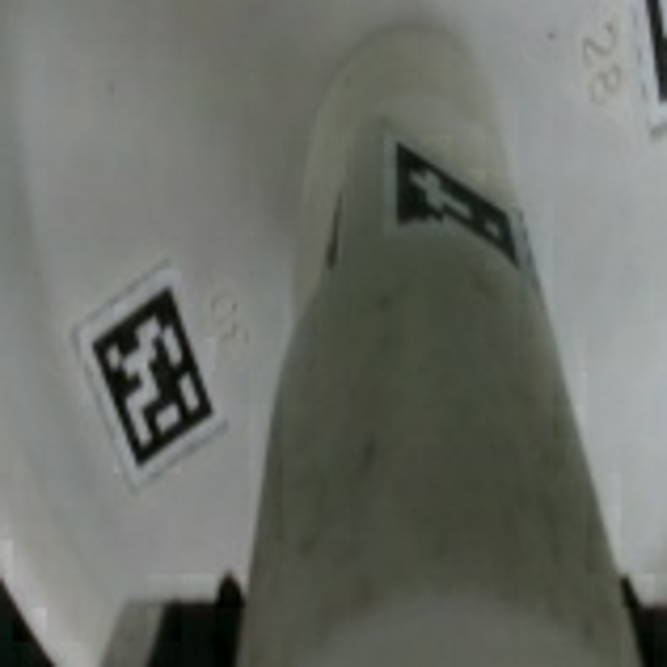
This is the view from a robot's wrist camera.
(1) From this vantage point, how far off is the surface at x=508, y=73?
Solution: 13.2 centimeters
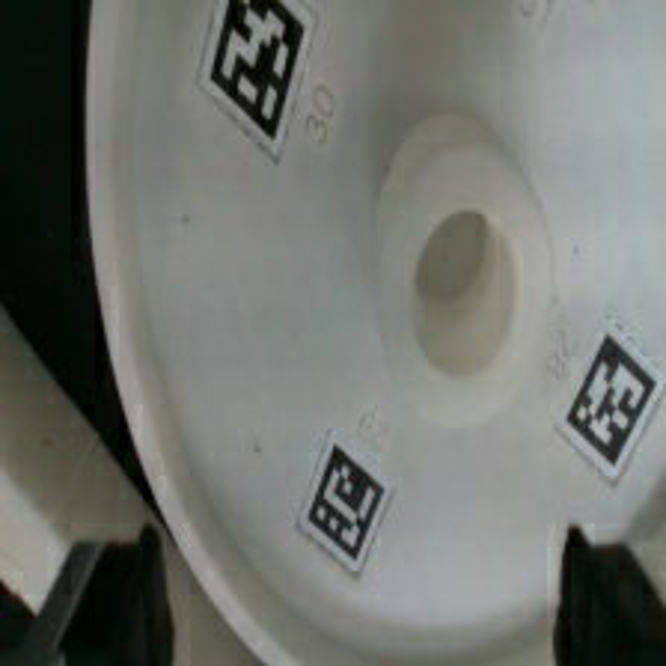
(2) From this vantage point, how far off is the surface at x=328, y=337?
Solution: 15.9 centimeters
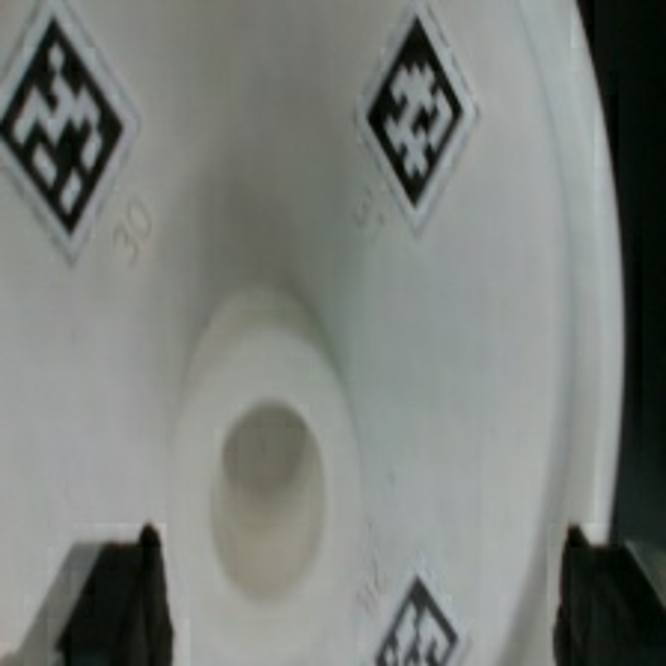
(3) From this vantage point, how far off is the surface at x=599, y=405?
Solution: 14.3 centimeters
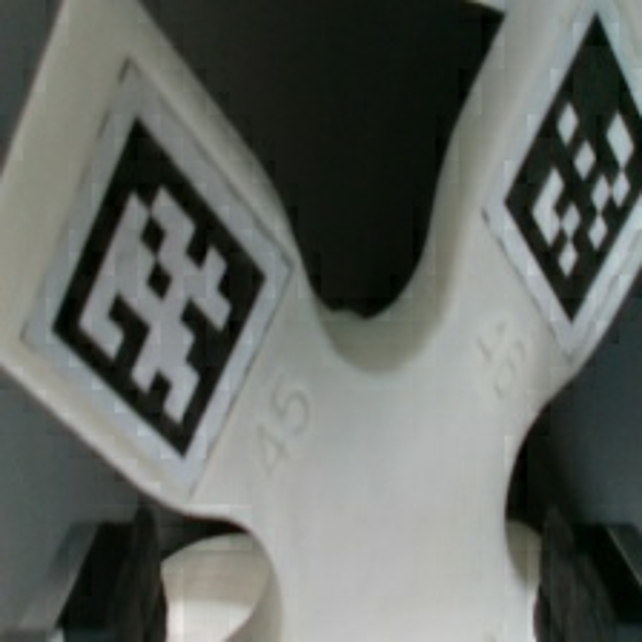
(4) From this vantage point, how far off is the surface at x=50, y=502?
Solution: 18.6 centimeters
